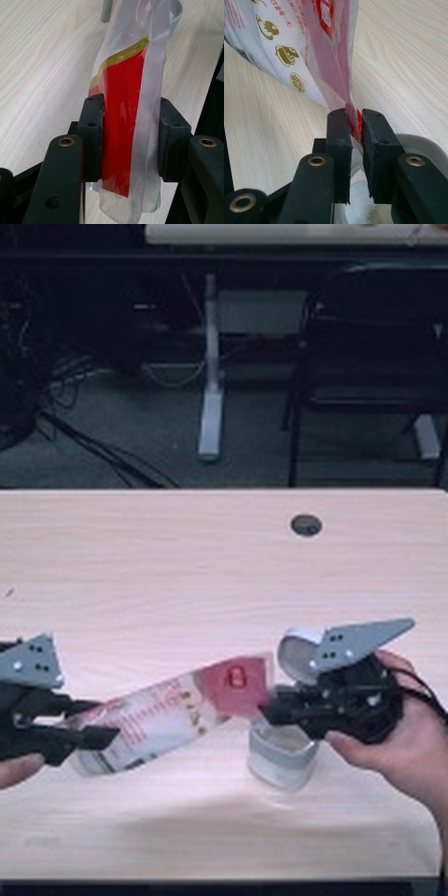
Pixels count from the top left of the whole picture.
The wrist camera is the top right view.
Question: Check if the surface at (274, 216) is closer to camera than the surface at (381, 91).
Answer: yes

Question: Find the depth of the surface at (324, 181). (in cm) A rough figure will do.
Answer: roughly 6 cm

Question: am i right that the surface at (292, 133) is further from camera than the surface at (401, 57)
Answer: no

